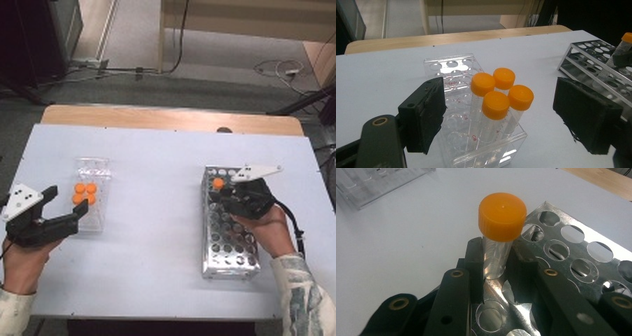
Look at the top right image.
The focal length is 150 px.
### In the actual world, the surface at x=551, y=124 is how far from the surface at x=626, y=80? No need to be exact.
approx. 15cm

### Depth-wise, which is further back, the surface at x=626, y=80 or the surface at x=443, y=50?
the surface at x=443, y=50

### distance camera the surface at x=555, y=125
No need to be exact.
approx. 26cm

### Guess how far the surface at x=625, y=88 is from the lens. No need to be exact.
approx. 27cm

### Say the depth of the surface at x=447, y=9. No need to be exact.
approx. 143cm

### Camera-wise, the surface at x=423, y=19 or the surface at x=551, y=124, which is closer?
the surface at x=551, y=124

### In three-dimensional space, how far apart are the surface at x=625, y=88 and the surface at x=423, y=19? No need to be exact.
approx. 190cm

